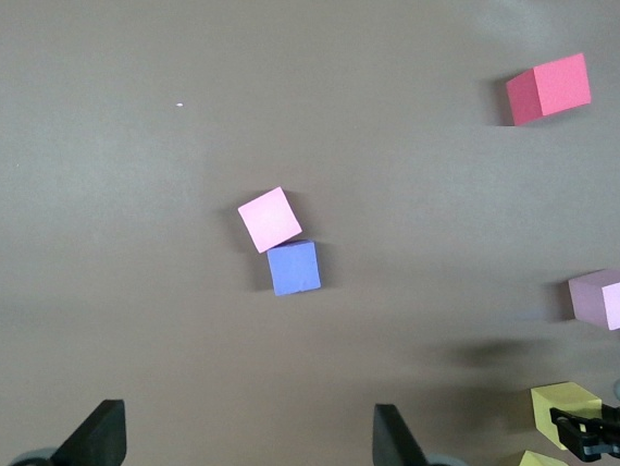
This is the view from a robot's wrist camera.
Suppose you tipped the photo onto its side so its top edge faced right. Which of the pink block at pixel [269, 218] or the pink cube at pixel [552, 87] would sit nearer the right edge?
The pink cube

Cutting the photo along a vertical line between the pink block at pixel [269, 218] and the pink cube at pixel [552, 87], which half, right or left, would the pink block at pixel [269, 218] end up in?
Left

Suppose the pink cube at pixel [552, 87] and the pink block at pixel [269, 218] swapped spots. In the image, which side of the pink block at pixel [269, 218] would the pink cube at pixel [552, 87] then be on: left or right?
Left

